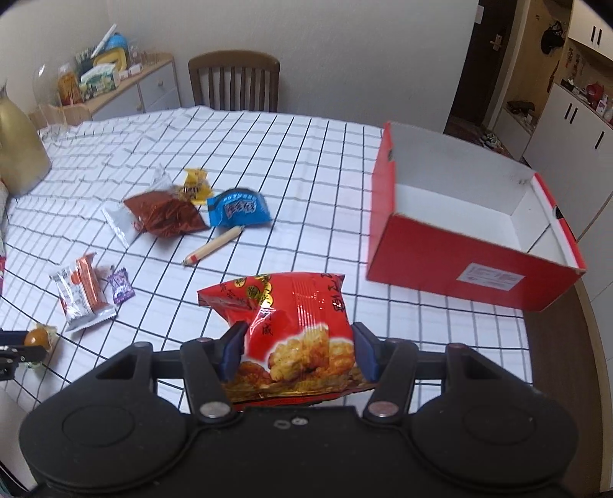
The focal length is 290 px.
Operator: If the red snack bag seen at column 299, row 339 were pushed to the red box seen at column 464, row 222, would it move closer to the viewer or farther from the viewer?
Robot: farther
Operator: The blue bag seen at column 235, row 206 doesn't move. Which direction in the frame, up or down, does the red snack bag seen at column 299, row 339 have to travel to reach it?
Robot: up
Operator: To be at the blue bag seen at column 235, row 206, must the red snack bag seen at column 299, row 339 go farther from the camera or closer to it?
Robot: farther
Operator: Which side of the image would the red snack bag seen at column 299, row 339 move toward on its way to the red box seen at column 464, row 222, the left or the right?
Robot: right
